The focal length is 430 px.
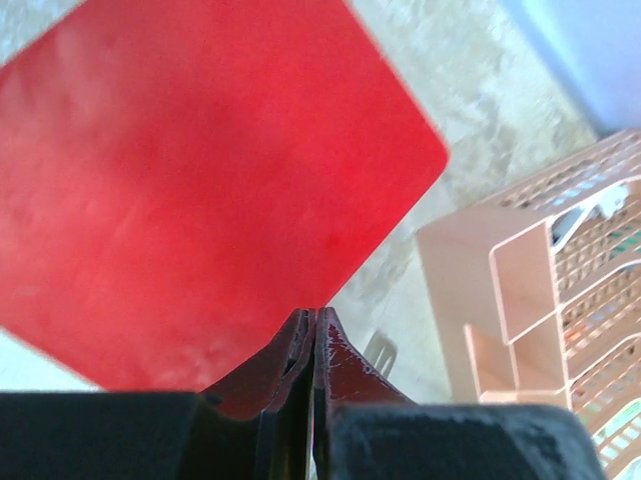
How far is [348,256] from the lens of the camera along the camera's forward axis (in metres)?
0.276

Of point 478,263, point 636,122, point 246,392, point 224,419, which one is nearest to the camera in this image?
point 224,419

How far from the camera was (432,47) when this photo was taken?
359 mm

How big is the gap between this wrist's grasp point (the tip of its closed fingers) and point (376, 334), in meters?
0.245

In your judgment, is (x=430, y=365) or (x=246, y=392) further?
(x=430, y=365)

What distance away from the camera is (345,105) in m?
0.259

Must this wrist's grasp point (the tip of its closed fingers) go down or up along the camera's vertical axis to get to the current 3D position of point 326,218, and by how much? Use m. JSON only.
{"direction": "up", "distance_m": 0.040}

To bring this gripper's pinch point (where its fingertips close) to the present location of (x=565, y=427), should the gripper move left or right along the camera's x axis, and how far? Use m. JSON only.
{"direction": "right", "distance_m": 0.020}

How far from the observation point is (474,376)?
1.269 ft

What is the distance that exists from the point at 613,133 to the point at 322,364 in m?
0.542

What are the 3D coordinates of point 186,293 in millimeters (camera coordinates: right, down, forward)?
(-73, 29, 237)

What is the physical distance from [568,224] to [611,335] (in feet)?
0.389

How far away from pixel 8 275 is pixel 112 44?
4.61 inches

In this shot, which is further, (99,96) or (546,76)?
(546,76)

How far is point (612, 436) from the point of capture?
48.2 cm

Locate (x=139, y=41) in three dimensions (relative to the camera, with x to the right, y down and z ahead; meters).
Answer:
(-0.086, -0.095, 0.209)

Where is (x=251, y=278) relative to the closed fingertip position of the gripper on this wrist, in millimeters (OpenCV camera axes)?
(-38, -4, 104)

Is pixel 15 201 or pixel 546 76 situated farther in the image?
pixel 546 76

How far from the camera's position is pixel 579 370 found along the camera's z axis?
15.15 inches

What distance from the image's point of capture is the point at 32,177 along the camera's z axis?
200mm

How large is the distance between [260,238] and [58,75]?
0.123m

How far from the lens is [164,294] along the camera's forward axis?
0.763ft

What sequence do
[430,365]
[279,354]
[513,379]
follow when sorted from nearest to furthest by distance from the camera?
1. [279,354]
2. [513,379]
3. [430,365]

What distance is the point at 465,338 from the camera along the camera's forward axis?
376 millimetres

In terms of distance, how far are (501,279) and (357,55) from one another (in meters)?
0.243

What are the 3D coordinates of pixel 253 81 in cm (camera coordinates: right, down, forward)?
(-3.6, -8.6, 23.5)
